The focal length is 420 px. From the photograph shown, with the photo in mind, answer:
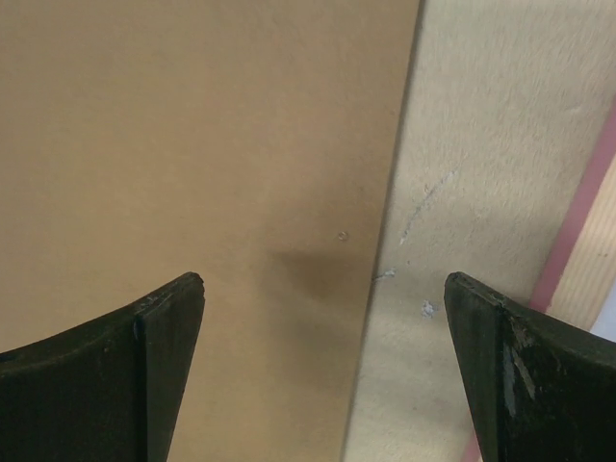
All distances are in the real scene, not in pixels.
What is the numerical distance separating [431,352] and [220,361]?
9.8 centimetres

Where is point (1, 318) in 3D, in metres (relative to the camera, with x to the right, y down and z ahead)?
(-0.175, 0.050, 0.244)

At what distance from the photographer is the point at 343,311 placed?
174 millimetres

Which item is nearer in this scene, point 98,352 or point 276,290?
point 98,352

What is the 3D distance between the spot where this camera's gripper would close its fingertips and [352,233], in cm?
2.7

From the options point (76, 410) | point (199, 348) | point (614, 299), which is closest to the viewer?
point (76, 410)

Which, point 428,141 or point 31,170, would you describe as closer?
point 428,141

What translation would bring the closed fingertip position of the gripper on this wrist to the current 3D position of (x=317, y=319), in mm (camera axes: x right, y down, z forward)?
(-2, 20, 30)

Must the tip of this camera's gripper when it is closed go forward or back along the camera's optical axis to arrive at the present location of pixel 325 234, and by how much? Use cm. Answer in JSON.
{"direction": "forward", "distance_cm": 2.0}

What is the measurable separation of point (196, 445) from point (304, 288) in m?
0.110

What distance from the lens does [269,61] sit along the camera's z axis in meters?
0.162

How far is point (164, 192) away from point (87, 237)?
0.173 ft

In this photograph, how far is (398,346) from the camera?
17.1 centimetres

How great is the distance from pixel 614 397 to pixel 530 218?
0.096 meters

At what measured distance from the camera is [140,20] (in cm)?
17.6

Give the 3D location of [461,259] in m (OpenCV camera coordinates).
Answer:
(0.058, 0.011, 0.155)

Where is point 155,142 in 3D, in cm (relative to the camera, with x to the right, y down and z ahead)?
(-6.6, -3.8, 18.6)

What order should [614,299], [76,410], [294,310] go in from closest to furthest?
[76,410]
[614,299]
[294,310]

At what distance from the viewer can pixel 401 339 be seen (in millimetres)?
170

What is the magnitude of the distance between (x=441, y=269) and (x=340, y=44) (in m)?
0.092

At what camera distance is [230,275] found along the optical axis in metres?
0.188

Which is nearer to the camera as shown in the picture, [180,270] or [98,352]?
[98,352]

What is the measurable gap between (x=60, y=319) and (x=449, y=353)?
20.1 centimetres

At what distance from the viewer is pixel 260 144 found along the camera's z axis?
17.1 centimetres

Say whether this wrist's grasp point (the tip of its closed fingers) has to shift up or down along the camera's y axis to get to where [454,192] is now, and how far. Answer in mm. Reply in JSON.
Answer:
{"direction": "up", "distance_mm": 32}

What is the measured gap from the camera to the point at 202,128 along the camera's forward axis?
0.582 feet

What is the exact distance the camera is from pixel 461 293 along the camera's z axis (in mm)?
130
